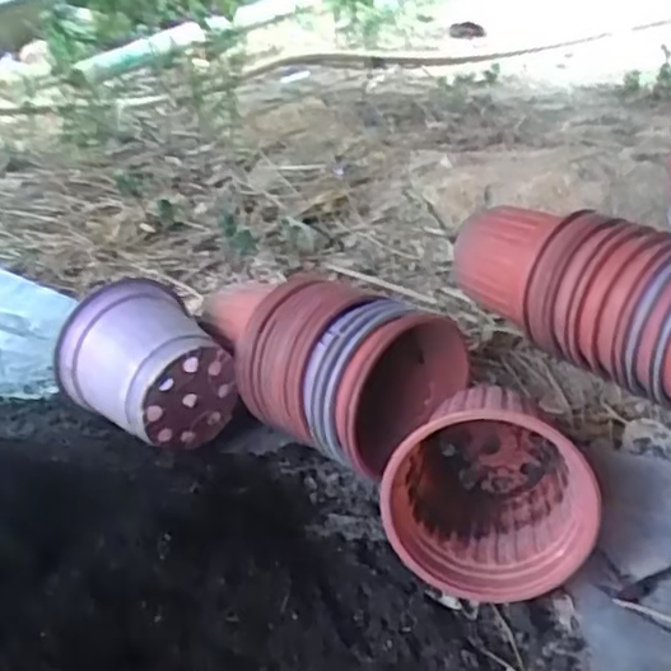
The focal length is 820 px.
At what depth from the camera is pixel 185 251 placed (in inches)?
55.02

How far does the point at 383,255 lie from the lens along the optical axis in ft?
4.234

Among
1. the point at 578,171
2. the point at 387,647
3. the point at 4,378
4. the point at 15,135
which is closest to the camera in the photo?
the point at 387,647

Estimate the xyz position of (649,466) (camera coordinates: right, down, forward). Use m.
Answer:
(0.304, 0.127, 0.786)

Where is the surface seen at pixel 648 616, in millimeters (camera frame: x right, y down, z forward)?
(264, 237, 682)

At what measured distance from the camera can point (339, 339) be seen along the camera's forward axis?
79.8 cm

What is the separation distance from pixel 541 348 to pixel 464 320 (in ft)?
0.450

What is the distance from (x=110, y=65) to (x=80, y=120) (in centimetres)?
53.8

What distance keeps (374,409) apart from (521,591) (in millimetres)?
275

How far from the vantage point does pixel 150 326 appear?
871 millimetres

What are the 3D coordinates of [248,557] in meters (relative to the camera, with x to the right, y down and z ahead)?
(-0.073, 0.187, 0.685)

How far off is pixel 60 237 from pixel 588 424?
98.6cm

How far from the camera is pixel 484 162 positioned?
5.021ft

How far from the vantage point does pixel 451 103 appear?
192.7 cm

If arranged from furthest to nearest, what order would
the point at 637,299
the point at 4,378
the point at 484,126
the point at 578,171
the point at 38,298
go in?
the point at 484,126
the point at 578,171
the point at 38,298
the point at 4,378
the point at 637,299

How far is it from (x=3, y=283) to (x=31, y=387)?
0.812 ft

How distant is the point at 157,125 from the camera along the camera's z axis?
7.239 ft

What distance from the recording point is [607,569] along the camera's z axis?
71.6 centimetres

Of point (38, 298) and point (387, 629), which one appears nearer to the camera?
point (387, 629)

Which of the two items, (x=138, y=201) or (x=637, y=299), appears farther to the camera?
(x=138, y=201)

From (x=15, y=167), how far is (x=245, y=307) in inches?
47.89

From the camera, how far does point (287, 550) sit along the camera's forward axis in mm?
719

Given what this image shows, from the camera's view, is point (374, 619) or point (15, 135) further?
point (15, 135)
